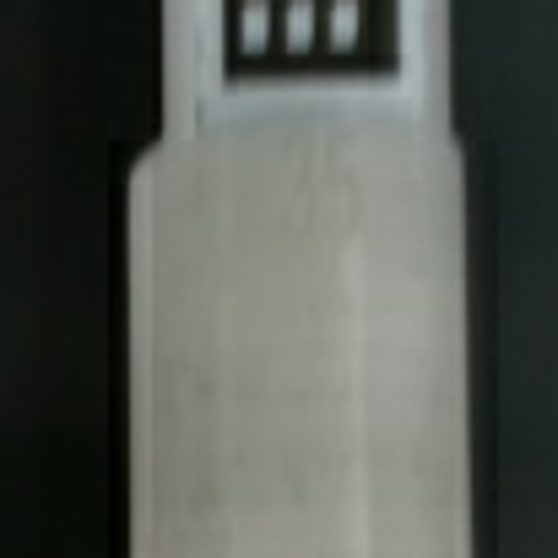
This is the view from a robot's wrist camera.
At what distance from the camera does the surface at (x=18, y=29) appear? About 13 centimetres.
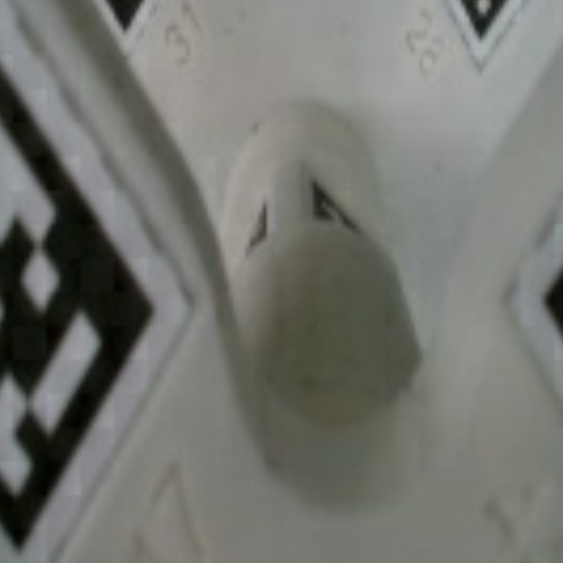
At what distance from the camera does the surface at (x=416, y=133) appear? About 17 centimetres.
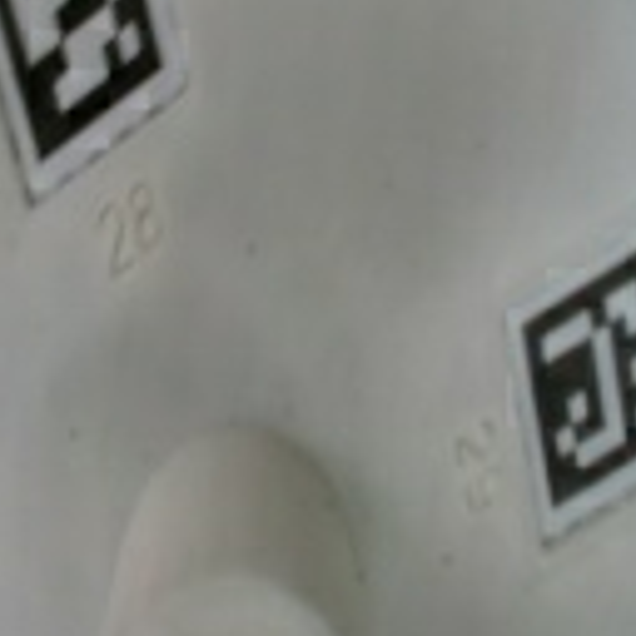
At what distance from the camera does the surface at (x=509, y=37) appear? About 11 centimetres.
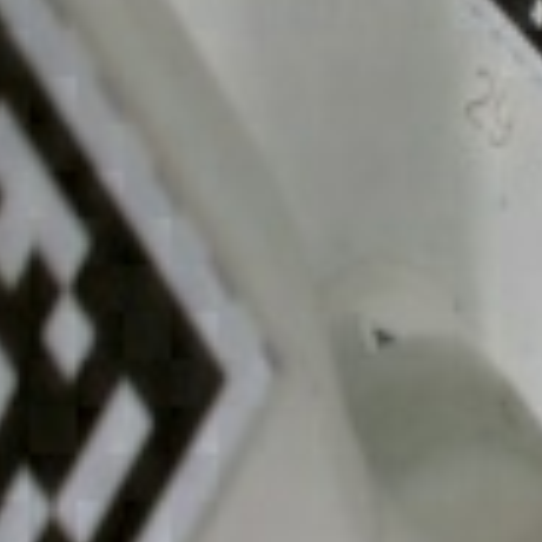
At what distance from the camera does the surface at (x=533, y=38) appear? About 17 centimetres.
